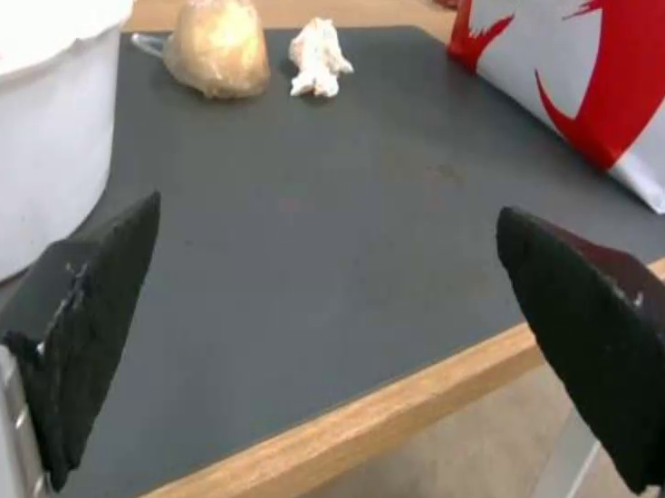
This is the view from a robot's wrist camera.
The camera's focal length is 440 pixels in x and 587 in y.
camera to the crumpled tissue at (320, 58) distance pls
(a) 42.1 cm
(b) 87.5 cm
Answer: (a)
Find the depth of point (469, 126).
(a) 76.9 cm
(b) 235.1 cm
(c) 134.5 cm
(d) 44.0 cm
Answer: (d)
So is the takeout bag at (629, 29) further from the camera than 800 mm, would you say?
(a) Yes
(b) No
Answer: (b)
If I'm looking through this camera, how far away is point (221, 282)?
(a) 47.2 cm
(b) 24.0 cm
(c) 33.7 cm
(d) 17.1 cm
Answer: (b)
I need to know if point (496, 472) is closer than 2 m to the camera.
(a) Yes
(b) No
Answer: (a)
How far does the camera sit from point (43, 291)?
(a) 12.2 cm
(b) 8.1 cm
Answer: (b)
